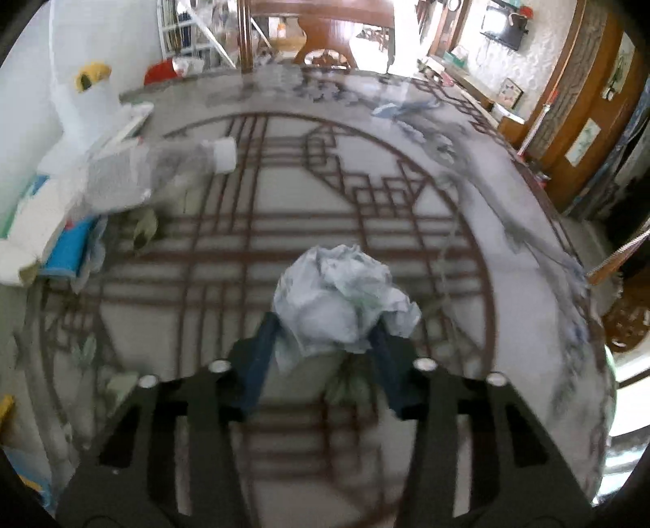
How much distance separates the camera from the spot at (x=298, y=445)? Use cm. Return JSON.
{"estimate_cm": 11.2}
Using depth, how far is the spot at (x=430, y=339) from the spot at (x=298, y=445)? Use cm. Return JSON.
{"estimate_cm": 10.9}
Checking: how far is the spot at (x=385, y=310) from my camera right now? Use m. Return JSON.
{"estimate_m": 0.108}
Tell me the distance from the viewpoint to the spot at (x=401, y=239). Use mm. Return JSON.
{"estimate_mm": 193}
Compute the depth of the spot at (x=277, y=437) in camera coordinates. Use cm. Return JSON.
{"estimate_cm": 11.3}
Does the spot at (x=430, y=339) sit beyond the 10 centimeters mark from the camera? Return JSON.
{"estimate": true}
